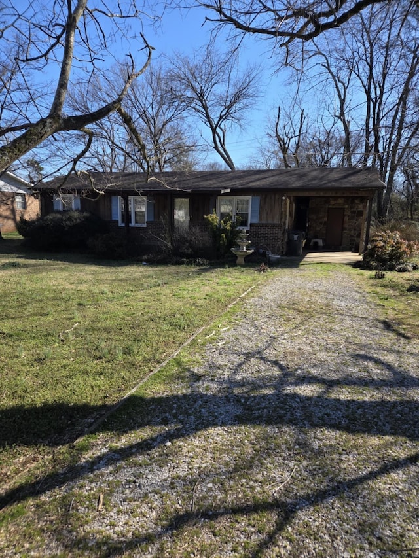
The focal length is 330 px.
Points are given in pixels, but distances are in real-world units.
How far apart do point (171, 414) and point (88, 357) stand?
5.49 feet

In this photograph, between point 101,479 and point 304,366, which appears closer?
point 101,479

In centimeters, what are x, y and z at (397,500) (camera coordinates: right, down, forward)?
(120, 142, 208)

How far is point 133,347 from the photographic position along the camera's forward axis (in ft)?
14.4

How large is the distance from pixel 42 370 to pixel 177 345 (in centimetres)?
170

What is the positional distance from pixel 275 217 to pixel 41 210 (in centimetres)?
1215

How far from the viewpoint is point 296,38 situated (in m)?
4.87

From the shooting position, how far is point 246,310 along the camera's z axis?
6387mm

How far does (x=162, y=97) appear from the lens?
94.6ft

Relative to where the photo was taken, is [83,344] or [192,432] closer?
[192,432]

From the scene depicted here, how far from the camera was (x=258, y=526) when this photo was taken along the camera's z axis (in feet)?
6.21

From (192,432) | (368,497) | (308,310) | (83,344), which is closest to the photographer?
(368,497)

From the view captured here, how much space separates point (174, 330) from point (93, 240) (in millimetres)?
10138

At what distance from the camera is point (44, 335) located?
4848 mm

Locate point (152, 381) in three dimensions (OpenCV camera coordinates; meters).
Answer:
(-0.62, 1.12, 3.54)

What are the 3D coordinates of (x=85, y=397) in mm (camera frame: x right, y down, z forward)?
(-1233, 1177, 3232)

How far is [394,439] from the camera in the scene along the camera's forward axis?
268cm

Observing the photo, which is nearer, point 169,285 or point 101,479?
point 101,479

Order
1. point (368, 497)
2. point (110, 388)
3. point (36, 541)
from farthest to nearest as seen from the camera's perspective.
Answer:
point (110, 388) > point (368, 497) > point (36, 541)

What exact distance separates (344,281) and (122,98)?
7.60 m

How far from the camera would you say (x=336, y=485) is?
7.20 feet

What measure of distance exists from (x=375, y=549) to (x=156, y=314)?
4.66 meters

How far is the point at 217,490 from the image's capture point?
2150mm
